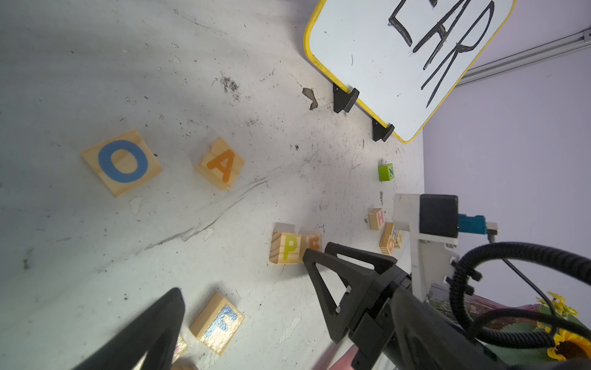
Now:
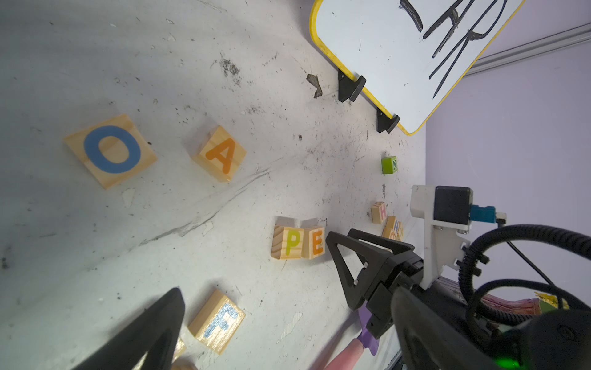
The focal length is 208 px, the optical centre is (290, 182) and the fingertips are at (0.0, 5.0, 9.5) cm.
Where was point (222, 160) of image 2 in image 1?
[222, 169]
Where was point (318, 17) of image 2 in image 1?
[311, 36]
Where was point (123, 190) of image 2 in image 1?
[132, 198]
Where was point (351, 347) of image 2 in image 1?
[350, 353]
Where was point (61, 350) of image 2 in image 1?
[72, 347]
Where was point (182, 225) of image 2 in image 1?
[185, 231]
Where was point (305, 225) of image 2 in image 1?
[302, 231]
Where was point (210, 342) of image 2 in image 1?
[211, 343]
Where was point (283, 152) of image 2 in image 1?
[280, 161]
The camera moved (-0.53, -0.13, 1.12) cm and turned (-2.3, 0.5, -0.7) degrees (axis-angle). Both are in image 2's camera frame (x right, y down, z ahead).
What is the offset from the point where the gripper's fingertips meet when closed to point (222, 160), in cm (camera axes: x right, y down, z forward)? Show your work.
Match in image 1: (222, 169)
Lens distortion: small
Without the rotation = (222, 169) rotated by (2.3, -0.5, 0.7) degrees = (220, 160)
Disparity in x = 220 - 222 = -2 px, too small to triangulate
Depth ≈ 15.9 cm
Right of the camera = (x - centre x) · depth / focal length = (222 - 290) · 15.9 / 208 = -5.2 cm
Down from the camera = (y - centre y) · depth / focal length = (160 - 182) · 15.9 / 208 = -1.7 cm
From the fingertips = (right, down, depth) - fingertips = (-5.2, -1.7, 15.9) - (0.0, 5.0, 9.5) = (-5.2, -6.7, 6.4) cm
Is that point where the fingertips would close? no
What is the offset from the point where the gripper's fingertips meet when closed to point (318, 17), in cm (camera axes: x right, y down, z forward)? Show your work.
Match in image 1: (311, 36)
Lens distortion: small
Without the rotation = (311, 36) rotated by (2.3, -0.5, 0.7) degrees = (312, 24)
Disparity in y = 24 - 17 = 7 px, too small to triangulate
Depth ≈ 22.1 cm
Right of the camera ≈ 3.0 cm
Down from the camera ≈ -16.4 cm
From the fingertips = (right, down, depth) - fingertips = (3.0, -16.4, 22.1) - (0.0, 5.0, 9.5) = (3.0, -21.4, 12.6) cm
Is that point where the fingertips would close? no
